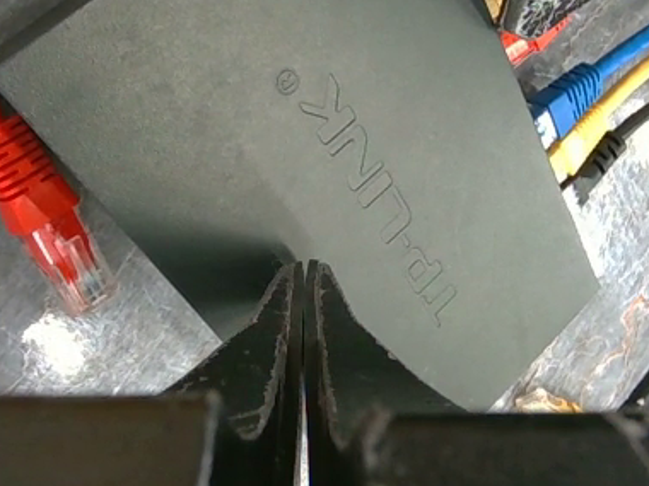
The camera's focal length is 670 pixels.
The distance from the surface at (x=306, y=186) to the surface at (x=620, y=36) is 0.141 metres.
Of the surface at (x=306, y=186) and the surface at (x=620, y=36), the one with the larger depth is the surface at (x=620, y=36).
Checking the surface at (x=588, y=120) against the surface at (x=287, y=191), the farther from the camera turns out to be the surface at (x=588, y=120).
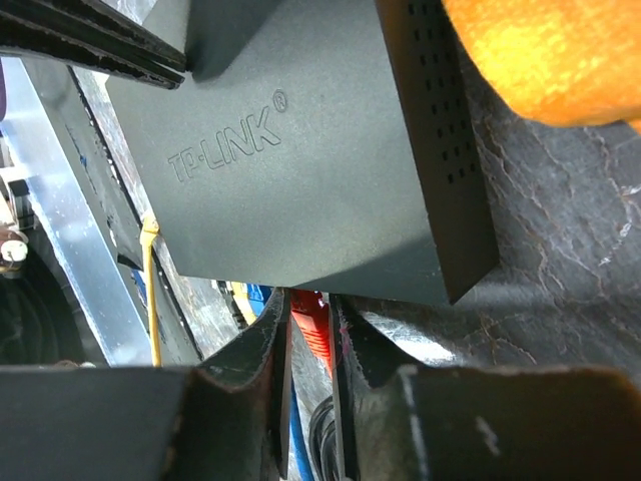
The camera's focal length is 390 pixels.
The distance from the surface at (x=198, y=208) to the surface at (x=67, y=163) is 0.326 metres.
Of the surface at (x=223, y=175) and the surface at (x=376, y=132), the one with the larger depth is the surface at (x=223, y=175).
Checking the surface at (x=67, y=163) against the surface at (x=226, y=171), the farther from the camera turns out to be the surface at (x=67, y=163).
